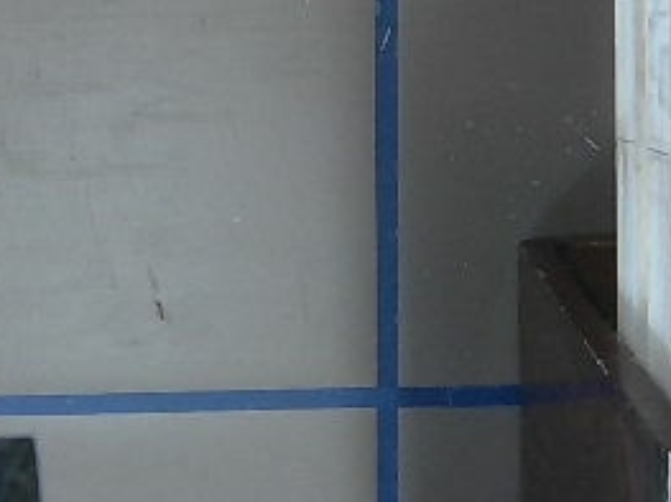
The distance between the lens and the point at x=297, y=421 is 54.6 centimeters.
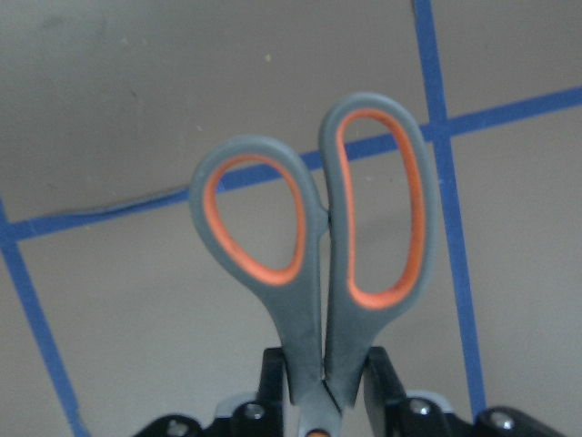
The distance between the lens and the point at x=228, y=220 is 23.2 centimeters.
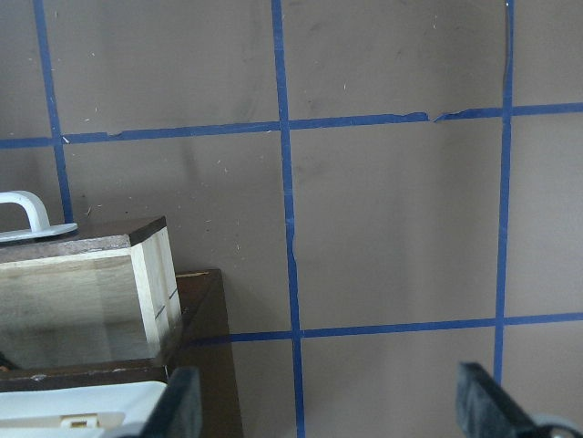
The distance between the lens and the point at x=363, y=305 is 48.7 centimeters.
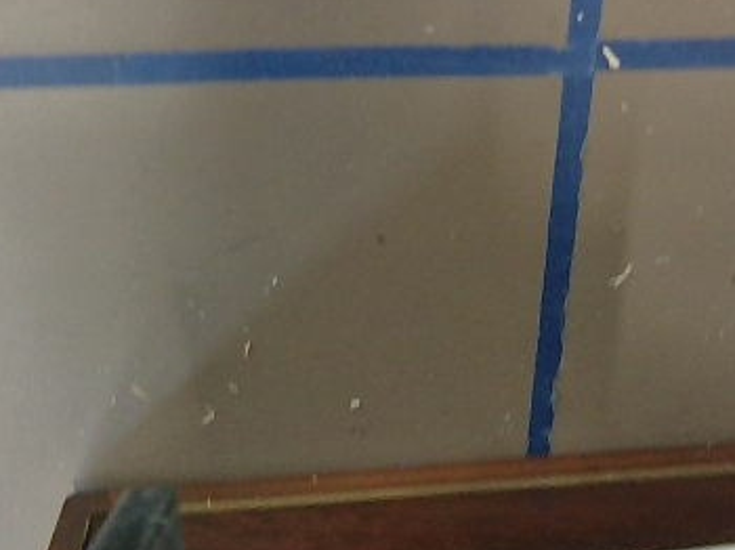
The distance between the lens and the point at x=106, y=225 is 32.4 centimeters.
